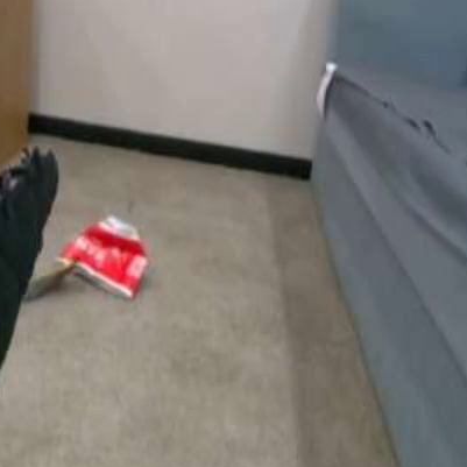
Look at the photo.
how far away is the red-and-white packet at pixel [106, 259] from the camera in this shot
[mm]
Roughly 1006 mm from the viewpoint.
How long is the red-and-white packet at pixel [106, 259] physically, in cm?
That's around 14.5 cm.
